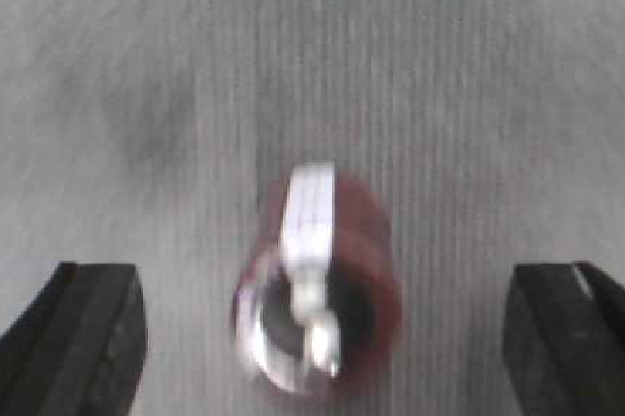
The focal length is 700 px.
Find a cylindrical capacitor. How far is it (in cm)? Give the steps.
Pixel: (317, 298)
Edges: (250, 258), (399, 308)
Apparent size = √((399 − 250)² + (308 − 258)²) = 157 px
Actual size ≈ 2.6 cm
Depth = focal length × actual size / apparent size = 700 × 2.6 / 157 = 11.6 cm
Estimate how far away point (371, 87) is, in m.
0.145
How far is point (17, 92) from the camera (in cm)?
14.7
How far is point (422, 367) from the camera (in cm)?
15.9
